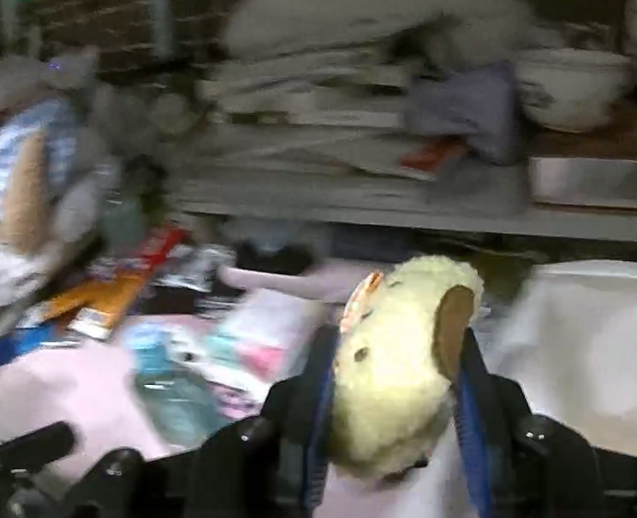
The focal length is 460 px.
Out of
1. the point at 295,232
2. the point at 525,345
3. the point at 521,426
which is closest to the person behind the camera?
the point at 521,426

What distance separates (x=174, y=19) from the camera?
81.4cm

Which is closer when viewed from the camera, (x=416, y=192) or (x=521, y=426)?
(x=521, y=426)

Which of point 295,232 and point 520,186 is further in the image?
point 295,232

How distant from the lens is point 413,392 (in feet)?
0.338

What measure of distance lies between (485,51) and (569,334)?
0.345m

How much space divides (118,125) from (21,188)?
27.1 centimetres

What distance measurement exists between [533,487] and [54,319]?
45.7 centimetres

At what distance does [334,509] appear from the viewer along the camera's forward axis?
0.249 m

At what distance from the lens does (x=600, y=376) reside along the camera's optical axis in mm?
211

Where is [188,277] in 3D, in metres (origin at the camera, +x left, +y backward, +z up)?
(0.135, -0.457, -0.020)

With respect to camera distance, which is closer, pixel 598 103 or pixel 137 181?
pixel 598 103

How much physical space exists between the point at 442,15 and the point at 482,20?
4.6 cm

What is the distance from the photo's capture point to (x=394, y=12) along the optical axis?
44.7 cm

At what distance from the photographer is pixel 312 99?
0.433 metres

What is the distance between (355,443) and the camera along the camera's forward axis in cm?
10.3

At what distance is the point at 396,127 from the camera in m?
0.403

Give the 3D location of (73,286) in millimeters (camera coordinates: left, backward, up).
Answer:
(266, -440, -34)

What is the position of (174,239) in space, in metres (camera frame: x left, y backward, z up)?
(0.160, -0.484, 0.019)

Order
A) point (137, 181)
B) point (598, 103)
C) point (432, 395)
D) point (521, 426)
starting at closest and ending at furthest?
point (521, 426) < point (432, 395) < point (598, 103) < point (137, 181)

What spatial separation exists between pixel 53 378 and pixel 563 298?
1.321ft

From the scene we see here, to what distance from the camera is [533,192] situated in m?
0.351

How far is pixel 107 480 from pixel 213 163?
1.549 ft
